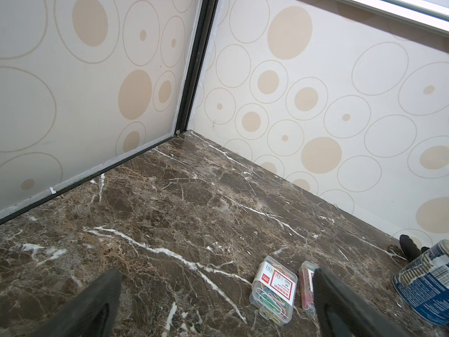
### In image terms, is the blue-labelled tin can at (433, 287) left of the end effector?
No.

### What up/down adjustment of the end effector, in its own frame, centers it on the blue-labelled tin can at (433, 287)? Roughly is fine.
A correction of 22 cm down.

### Along the gripper's pointing direction, how far is the fingertip plane from the blue-labelled tin can at (433, 287)? Roughly is fine.
14 cm ahead.

